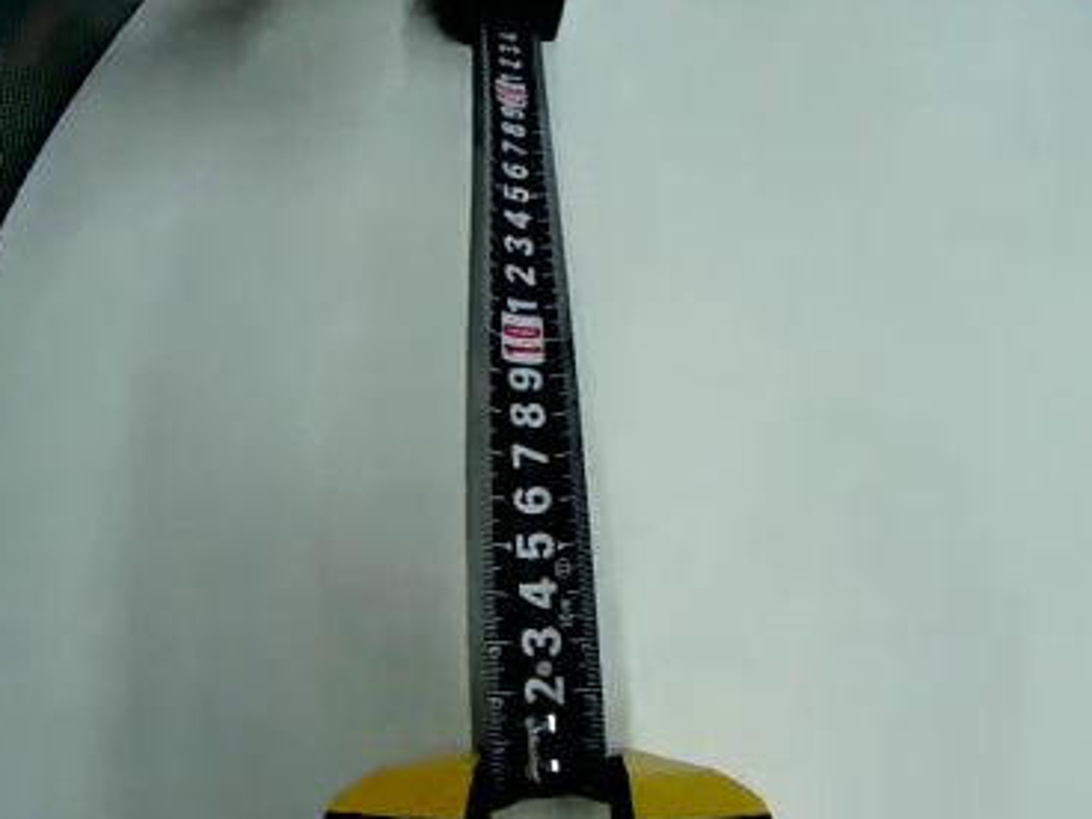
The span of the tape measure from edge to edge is 1 in.
